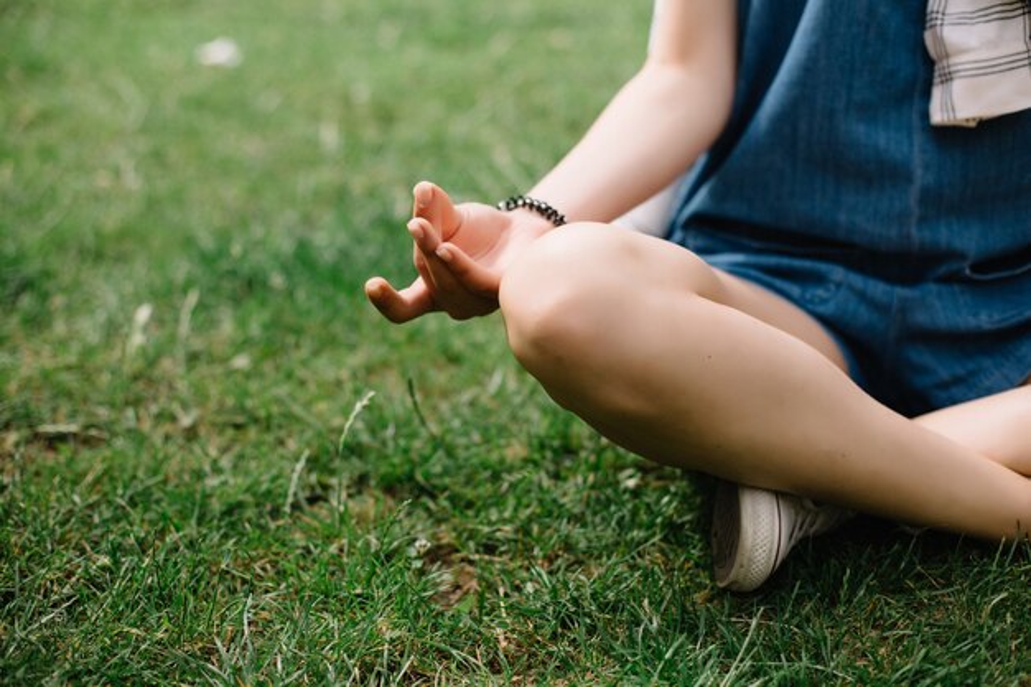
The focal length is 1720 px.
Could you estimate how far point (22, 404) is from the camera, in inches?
Around 71.8 in
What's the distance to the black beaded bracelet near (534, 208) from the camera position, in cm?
Around 156.1 cm
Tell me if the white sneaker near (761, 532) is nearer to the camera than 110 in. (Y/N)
Y
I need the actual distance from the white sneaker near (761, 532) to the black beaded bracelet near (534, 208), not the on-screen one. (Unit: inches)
Around 14.0 in
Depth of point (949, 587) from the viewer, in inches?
Around 59.1 in
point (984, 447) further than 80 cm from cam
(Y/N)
Y
